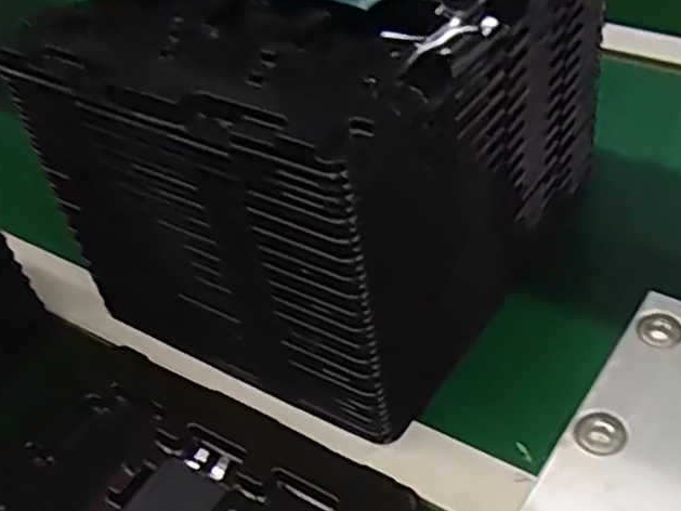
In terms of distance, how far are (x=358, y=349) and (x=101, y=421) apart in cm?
17.1

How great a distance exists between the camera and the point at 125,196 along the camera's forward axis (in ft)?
1.548

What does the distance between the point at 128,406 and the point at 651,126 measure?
16.89 inches

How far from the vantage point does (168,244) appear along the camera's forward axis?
0.493m

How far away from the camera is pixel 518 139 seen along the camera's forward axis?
45.6 cm

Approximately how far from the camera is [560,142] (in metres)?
0.516

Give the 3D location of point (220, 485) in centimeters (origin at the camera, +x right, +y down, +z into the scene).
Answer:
(-6.2, 12.1, 43.7)

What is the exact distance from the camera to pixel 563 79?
1.596ft

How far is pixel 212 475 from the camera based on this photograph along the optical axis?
1.444 feet

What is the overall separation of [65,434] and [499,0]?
326 millimetres

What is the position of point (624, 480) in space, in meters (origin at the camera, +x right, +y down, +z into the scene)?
(0.052, 0.041, 0.146)

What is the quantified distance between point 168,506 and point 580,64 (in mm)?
344

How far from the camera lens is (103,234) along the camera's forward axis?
0.499m

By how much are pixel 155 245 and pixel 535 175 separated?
0.749ft

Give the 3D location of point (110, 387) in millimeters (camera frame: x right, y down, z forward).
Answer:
(-130, 76, 485)

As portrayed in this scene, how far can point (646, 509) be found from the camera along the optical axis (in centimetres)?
14.1

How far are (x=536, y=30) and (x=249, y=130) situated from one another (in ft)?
0.571

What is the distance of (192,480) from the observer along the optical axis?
43.6 centimetres
